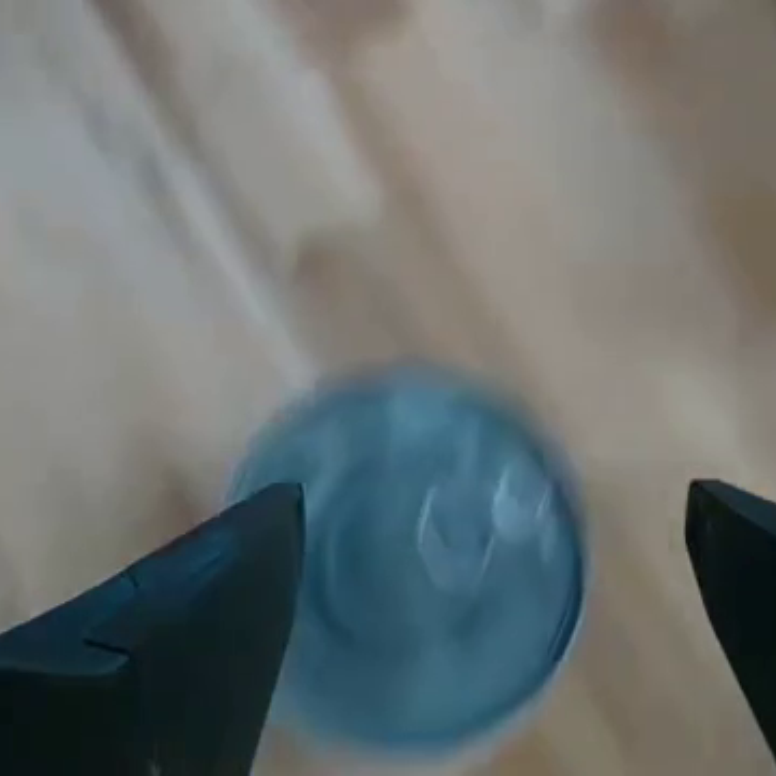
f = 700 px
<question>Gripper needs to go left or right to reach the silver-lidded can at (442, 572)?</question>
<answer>It's left for the silver-lidded can at (442, 572).</answer>
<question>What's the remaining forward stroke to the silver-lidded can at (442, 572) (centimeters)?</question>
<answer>Roughly 6.3cm.</answer>
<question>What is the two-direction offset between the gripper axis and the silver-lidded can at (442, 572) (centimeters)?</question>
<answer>It's 1.0cm to the left and 5.6cm down in the gripper's frame.</answer>
